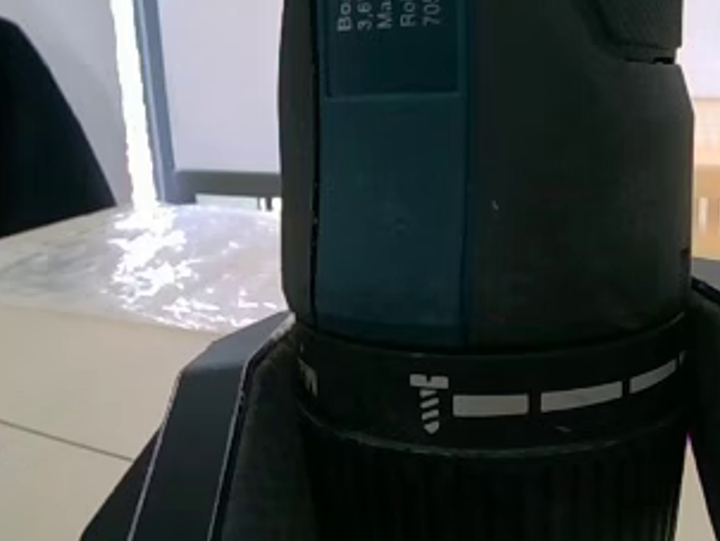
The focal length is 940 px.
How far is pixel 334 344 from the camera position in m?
0.08

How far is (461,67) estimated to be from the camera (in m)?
0.07

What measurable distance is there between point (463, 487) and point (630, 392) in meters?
0.02

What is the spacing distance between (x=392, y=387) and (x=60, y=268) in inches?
23.35

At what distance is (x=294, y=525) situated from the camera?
8.3cm

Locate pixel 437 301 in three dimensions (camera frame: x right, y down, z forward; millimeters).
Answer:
(6, 2, 75)

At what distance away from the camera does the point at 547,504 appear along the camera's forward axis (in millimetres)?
78

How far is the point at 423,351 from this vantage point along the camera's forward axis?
0.249ft

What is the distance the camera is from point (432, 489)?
7.9 centimetres

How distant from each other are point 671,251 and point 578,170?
0.044ft

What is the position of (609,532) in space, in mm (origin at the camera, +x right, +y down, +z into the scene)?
(22, 23, 82)

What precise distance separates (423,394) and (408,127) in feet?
0.07

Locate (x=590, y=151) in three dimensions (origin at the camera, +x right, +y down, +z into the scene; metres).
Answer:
(0.018, -0.009, 0.072)

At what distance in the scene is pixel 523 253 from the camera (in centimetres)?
7.3

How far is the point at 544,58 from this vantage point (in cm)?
7.0

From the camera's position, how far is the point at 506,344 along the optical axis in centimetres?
7.4

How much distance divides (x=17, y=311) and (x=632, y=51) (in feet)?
1.73
